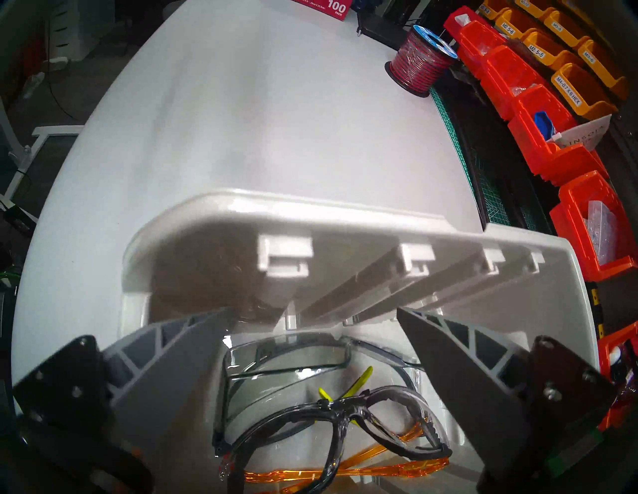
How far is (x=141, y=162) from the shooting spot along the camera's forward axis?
0.18 meters

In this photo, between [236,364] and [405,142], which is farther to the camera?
[405,142]

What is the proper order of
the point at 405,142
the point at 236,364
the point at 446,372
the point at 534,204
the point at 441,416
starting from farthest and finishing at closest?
the point at 534,204 > the point at 405,142 > the point at 441,416 > the point at 236,364 > the point at 446,372

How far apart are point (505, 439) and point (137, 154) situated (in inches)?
10.39

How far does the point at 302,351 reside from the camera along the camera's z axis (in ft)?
0.54

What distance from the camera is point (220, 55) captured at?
0.26 meters

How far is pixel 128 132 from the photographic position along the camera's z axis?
0.18 meters

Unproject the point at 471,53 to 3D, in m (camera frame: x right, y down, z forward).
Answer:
(0.250, -0.306, 0.315)

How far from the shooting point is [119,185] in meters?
0.17

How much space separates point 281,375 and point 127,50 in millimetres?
2253

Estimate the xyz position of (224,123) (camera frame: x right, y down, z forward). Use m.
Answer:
(-0.087, -0.116, 0.221)

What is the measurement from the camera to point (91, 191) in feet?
0.51

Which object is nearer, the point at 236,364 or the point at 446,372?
the point at 446,372

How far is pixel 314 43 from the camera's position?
0.35 m

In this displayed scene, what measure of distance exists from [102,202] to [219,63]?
21.2cm

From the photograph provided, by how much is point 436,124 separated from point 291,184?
306mm

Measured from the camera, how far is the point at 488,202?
0.33m
